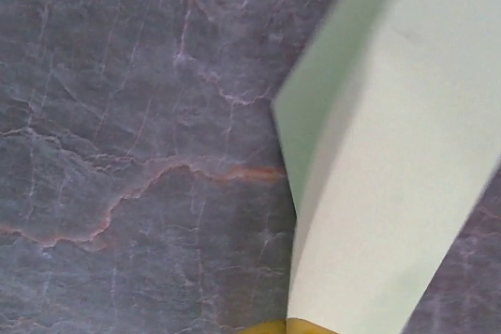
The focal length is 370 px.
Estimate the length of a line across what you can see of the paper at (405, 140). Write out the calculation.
Actual span ≈ 9.9 cm
Endpoints: (292, 73), (484, 186)
Span in pixels = √((484 - 292)² + (186 - 73)²) = 223 px
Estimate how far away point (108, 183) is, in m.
0.138
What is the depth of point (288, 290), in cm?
14.8
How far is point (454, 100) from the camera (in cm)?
14.8
